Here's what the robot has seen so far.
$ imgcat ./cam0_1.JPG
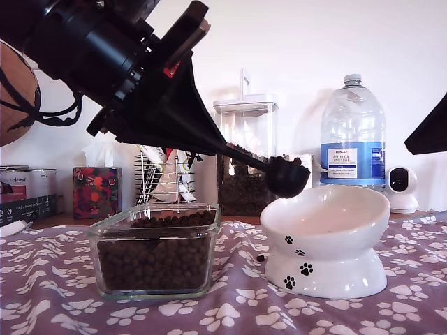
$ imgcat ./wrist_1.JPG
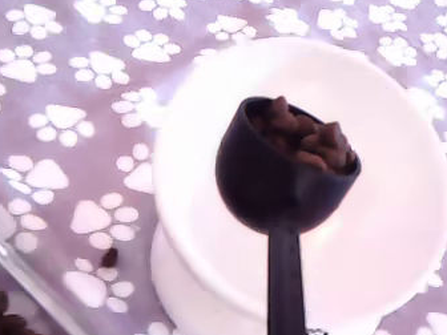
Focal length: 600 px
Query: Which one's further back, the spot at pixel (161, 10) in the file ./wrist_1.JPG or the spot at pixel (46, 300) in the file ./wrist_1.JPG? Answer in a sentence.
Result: Between the spot at pixel (161, 10) in the file ./wrist_1.JPG and the spot at pixel (46, 300) in the file ./wrist_1.JPG, the greater distance from the camera belongs to the spot at pixel (161, 10) in the file ./wrist_1.JPG.
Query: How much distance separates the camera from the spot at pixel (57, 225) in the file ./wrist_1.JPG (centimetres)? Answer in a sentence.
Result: Relative to the camera, the spot at pixel (57, 225) in the file ./wrist_1.JPG sits at a depth of 29.6 cm.
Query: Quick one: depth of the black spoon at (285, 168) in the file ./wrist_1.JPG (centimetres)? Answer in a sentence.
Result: The black spoon at (285, 168) in the file ./wrist_1.JPG sits 18.2 cm from the camera.
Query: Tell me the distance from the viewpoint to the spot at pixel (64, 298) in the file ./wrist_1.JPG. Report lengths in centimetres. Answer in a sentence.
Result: The spot at pixel (64, 298) in the file ./wrist_1.JPG has a depth from the camera of 25.8 cm.
